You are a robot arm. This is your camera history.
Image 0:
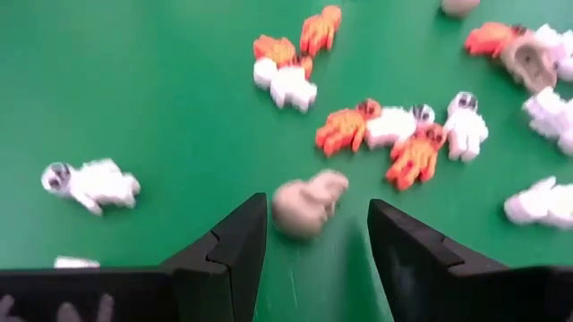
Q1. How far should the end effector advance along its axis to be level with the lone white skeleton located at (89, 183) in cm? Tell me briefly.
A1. The lone white skeleton located at (89, 183): 1 cm.

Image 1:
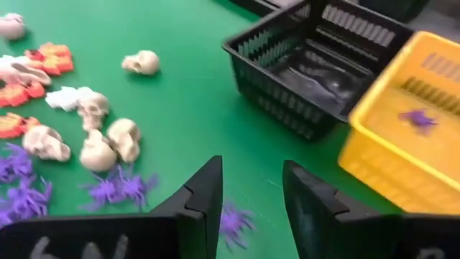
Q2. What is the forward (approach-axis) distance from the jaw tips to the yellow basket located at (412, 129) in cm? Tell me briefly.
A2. Approximately 9 cm.

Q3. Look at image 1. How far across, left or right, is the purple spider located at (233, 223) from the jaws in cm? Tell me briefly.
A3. For the purple spider located at (233, 223): 1 cm left.

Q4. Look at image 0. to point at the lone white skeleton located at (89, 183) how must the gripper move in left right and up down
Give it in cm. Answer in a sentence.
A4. Move 9 cm left and 1 cm up.

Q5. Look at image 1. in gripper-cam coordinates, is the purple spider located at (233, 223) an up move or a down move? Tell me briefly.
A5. Should be down.

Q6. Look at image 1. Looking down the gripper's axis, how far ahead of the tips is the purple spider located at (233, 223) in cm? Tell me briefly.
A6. Approximately 3 cm.

